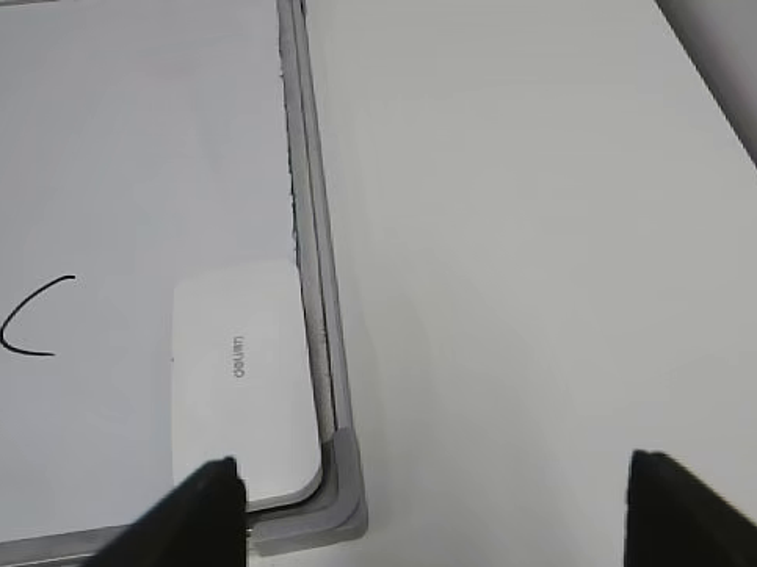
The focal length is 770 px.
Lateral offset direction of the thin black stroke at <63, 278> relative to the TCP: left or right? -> left
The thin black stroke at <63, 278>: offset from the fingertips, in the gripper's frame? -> left 19.3 cm, down 6.5 cm, forward 29.9 cm
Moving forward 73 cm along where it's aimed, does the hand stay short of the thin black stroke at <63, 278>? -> no
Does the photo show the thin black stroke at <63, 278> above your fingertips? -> yes
